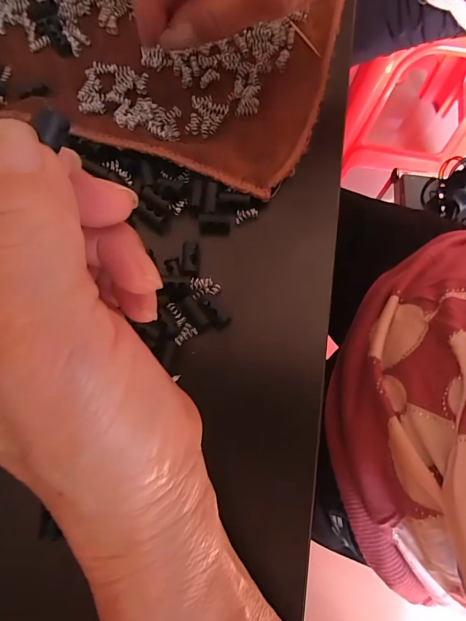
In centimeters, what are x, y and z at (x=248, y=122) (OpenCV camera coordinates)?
(1.0, -11.9, 23.1)

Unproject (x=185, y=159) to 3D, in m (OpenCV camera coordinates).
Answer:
(-0.027, -0.087, 0.211)

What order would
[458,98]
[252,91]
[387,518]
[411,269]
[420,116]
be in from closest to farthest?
[252,91] < [387,518] < [411,269] < [458,98] < [420,116]

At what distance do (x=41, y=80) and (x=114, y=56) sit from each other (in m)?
0.051

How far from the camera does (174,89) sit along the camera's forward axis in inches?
9.52

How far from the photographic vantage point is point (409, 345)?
0.950ft

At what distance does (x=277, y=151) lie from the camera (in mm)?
224

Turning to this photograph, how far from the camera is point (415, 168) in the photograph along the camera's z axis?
1.012 meters

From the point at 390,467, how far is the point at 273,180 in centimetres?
22.3

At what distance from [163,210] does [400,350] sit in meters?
0.212

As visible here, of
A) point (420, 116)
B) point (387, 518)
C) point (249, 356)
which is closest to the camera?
point (387, 518)

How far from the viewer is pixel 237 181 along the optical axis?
0.692 ft

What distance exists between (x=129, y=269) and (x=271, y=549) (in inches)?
9.39

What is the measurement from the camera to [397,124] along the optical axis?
1.349 metres

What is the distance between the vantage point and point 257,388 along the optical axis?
15.24 inches

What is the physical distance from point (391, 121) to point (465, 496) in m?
1.462

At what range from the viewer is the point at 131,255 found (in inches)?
4.96

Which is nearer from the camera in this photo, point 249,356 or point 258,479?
point 258,479

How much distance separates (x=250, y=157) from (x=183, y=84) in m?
0.075

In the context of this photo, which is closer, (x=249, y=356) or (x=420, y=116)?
(x=249, y=356)

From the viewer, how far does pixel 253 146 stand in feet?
0.737

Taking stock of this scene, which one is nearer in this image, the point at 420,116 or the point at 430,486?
the point at 430,486

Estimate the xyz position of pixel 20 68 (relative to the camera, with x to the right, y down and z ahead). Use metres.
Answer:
(-0.140, -0.160, 0.241)
